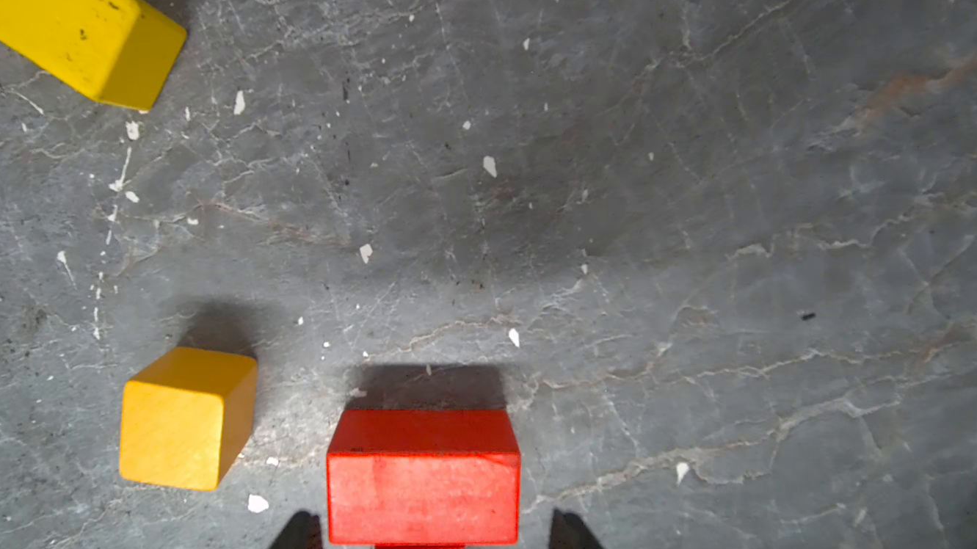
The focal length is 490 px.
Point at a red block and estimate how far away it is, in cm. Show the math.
Location: (420, 470)
Endpoints: (327, 477), (520, 477)
Size in the image = 520 - 327 = 193 px
True size ≈ 5.9 cm
Depth = focal length * true size / size in the image = 490 * 5.9 / 193 = 15.0 cm
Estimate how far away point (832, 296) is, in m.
0.175
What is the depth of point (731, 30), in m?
0.161
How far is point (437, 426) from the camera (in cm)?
16.6
